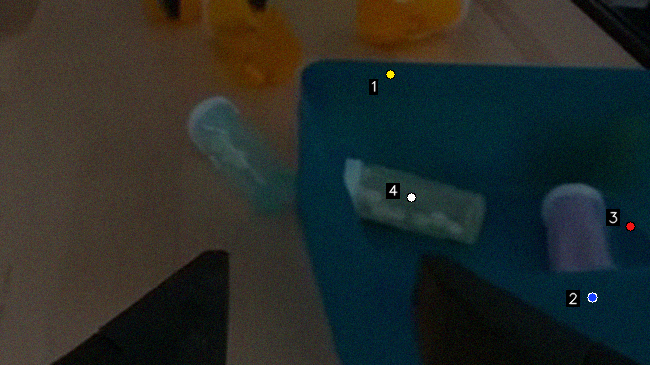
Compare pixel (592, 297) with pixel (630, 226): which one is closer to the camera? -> I'd say pixel (592, 297).
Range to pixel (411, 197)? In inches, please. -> Its depth is about 11.9 in.
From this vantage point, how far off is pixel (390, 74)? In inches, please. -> Estimated at 11.5 in.
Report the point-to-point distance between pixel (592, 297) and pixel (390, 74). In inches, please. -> Close to 5.0 in.
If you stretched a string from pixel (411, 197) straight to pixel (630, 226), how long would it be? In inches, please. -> 4.6 in
